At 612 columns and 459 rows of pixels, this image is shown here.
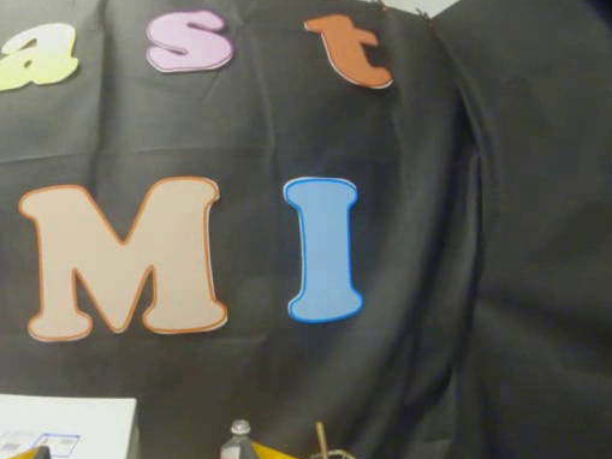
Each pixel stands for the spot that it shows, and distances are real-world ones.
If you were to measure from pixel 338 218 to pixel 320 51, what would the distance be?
0.48m

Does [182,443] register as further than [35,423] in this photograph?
Yes

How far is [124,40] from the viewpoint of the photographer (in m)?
0.76

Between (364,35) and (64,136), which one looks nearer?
(64,136)

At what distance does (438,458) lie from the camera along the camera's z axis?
2.563 ft

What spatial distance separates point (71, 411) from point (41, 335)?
0.24 m

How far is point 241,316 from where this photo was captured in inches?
26.68

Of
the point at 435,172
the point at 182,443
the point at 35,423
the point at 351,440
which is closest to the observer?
the point at 35,423

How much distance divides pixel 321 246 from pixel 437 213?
1.000 ft

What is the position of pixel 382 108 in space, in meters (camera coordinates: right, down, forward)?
(0.211, -0.324, 0.887)

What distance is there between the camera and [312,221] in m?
0.76

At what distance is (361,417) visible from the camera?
2.400ft

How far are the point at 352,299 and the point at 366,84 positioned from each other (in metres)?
0.56

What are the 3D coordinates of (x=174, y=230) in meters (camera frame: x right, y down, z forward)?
(-0.236, 0.000, 0.672)

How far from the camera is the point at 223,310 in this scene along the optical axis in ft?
2.19

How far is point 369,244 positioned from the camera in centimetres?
79.4

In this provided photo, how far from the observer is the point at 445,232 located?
2.822 feet

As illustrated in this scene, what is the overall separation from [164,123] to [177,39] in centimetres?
29.0

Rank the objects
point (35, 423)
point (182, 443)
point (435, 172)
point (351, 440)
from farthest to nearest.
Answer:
point (435, 172), point (351, 440), point (182, 443), point (35, 423)

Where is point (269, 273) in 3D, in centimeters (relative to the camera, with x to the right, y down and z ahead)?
(-6.7, 9.2, 71.2)

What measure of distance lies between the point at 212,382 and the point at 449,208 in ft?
2.21

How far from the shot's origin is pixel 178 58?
30.72 inches

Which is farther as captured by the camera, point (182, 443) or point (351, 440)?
point (351, 440)
